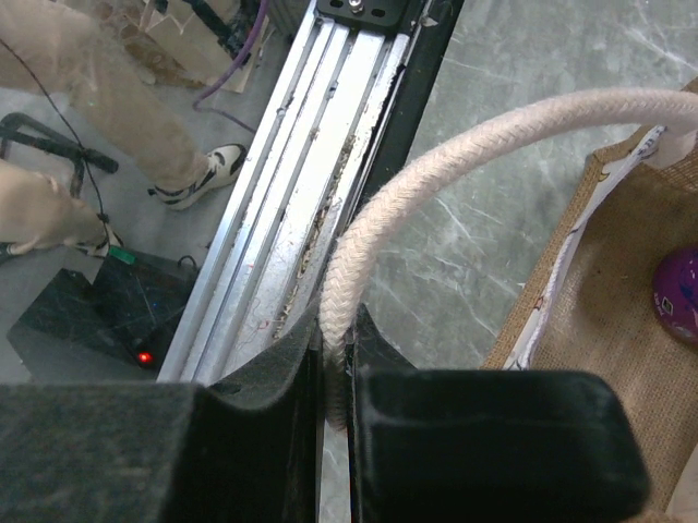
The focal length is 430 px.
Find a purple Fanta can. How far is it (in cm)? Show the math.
Position in the image: (674, 283)
Edge pixels: (675, 252), (675, 336)
Size in pixels = 336 - 252 = 84 px
Real size ~ 5.1 cm
Depth = focal length * real size / size in pixels = 430 * 5.1 / 84 = 26.1 cm
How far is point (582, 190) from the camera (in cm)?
27.2
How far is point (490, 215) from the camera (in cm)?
29.8
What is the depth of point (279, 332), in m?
0.32
